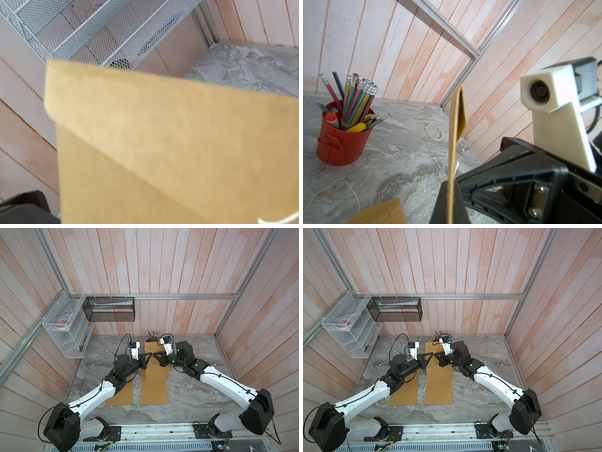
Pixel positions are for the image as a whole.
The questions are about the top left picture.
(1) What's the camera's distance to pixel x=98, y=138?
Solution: It's 0.087 meters away.
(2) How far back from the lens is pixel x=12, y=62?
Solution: Pixel x=12, y=62 sits about 0.609 meters away.
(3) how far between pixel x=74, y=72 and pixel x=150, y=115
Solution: That's roughly 0.022 meters.
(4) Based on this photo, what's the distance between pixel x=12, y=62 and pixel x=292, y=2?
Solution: I'd say 0.522 meters.
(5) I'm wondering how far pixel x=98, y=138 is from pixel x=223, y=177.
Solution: 0.036 meters or so.
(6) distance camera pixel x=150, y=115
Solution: About 0.080 meters.
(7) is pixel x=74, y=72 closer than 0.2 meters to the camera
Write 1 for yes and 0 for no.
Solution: 1
